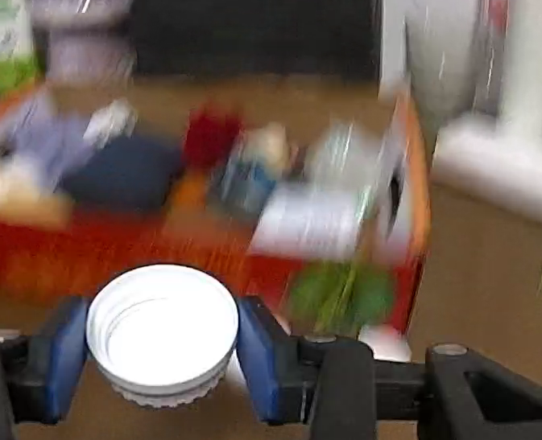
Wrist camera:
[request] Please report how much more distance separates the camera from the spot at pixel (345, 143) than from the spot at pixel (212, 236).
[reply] approximately 109 mm
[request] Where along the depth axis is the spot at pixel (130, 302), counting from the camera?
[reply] approximately 150 mm
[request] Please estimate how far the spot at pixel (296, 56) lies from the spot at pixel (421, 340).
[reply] approximately 329 mm
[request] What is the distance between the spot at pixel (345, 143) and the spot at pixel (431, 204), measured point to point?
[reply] approximately 100 mm
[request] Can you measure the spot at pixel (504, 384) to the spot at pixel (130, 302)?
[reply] approximately 96 mm
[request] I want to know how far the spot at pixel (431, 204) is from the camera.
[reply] approximately 459 mm
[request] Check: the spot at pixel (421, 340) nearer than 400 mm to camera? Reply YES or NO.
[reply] YES
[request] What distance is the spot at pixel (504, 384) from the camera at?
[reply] approximately 87 mm
